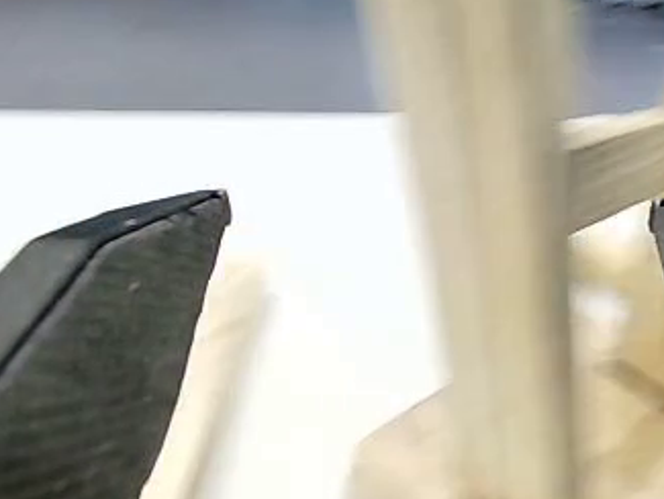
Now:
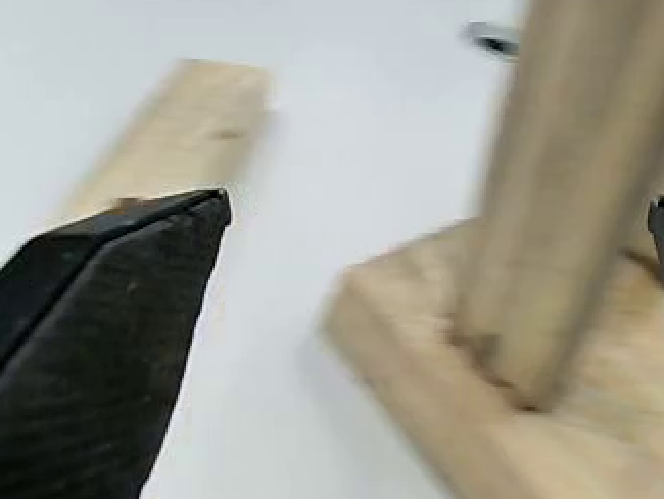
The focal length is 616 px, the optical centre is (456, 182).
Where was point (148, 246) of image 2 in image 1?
on the gripper
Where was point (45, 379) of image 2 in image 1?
on the gripper
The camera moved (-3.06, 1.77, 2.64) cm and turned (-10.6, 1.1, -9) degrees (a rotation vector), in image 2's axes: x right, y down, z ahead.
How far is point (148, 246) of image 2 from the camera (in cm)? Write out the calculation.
Match in image 1: it moves with the camera, so can't triangulate
Estimated depth ≈ 7.5 cm
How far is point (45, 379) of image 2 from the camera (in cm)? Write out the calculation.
Match in image 1: it moves with the camera, so can't triangulate
Estimated depth ≈ 5.8 cm
